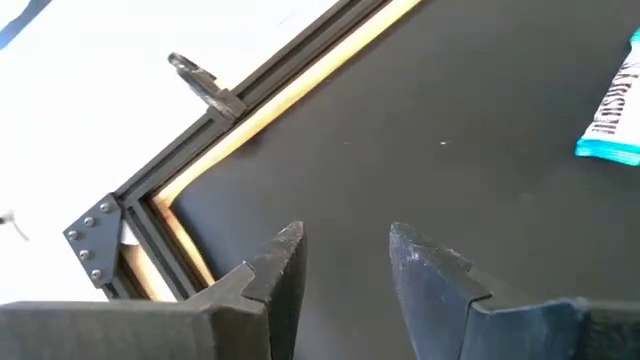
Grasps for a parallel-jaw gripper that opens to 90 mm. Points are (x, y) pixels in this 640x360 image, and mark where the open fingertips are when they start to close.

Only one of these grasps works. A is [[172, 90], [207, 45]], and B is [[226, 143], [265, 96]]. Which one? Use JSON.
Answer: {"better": "A", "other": "slips"}

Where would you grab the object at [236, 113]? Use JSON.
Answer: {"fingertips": [[190, 117], [224, 70]]}

